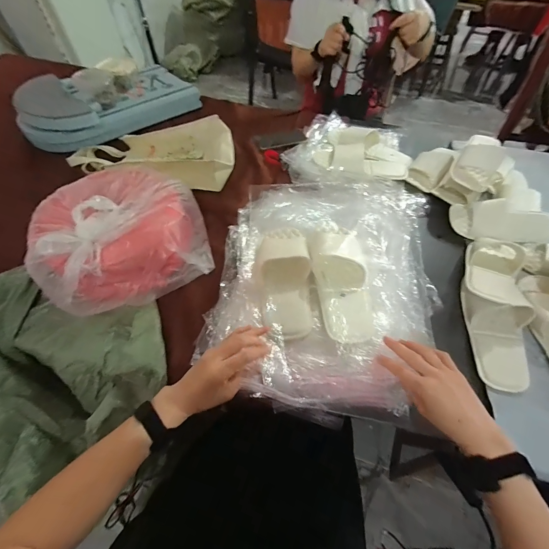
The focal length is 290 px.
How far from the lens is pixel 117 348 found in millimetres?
526

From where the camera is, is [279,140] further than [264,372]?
Yes

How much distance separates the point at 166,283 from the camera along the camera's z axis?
596mm

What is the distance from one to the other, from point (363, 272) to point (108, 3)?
7.334 feet

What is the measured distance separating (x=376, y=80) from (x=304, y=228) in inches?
28.98

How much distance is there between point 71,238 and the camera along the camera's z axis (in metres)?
0.502

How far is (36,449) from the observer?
0.558m

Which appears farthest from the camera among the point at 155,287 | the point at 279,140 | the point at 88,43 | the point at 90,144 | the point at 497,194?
the point at 88,43

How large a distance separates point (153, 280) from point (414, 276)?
51.8 cm

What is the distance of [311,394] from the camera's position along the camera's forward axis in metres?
0.459

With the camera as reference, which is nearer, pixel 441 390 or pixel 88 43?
pixel 441 390

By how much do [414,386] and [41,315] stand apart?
0.694 metres

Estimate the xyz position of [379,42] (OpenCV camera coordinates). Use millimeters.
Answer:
(349, -766, 966)

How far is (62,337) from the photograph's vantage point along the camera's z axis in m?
0.563

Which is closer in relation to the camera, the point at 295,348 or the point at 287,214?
the point at 295,348

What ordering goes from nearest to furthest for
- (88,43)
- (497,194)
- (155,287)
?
(155,287) → (497,194) → (88,43)

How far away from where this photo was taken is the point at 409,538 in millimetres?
814

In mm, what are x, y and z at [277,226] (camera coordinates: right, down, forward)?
(7, -103, 628)

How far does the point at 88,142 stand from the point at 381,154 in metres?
0.871

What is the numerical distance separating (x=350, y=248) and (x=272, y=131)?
2.146 feet

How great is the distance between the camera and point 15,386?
1.810ft

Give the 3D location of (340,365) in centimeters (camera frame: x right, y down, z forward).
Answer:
(11.0, 15.2, 46.9)

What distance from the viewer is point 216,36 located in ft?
7.241
